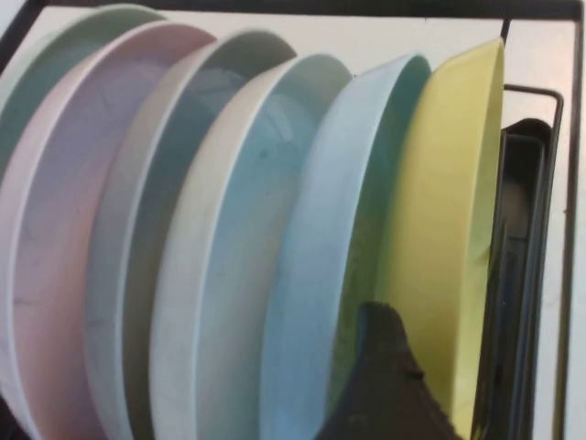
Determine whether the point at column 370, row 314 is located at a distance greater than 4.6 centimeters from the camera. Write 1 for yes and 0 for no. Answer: 1
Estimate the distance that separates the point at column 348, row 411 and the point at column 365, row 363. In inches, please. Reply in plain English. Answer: Straight-line distance, the point at column 348, row 411 to the point at column 365, row 363: 0.6 inches.
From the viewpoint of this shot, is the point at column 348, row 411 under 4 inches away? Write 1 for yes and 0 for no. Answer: 1
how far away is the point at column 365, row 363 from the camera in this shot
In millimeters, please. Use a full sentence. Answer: The point at column 365, row 363 has a depth from the camera of 86 millimeters.
